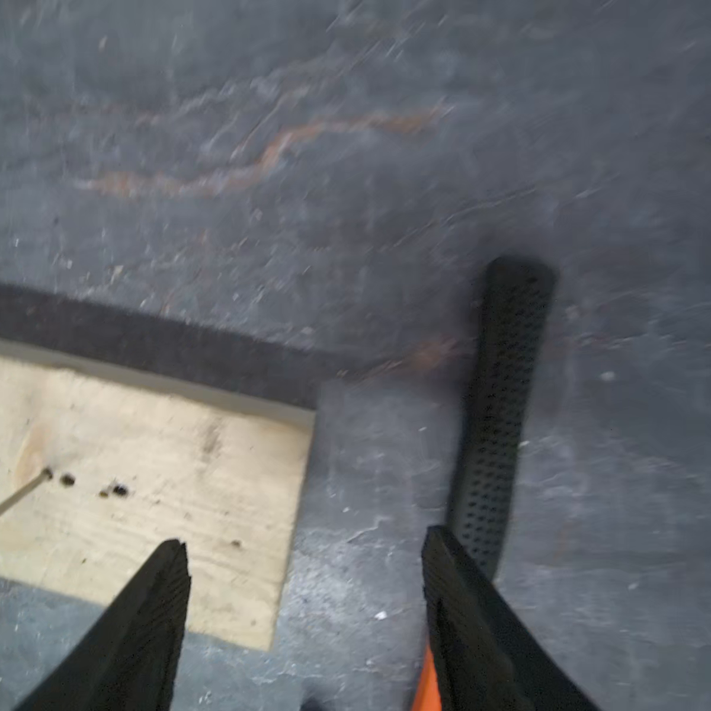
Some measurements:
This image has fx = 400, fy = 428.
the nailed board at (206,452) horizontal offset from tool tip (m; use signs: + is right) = -0.040
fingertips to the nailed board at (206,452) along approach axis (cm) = 5.6
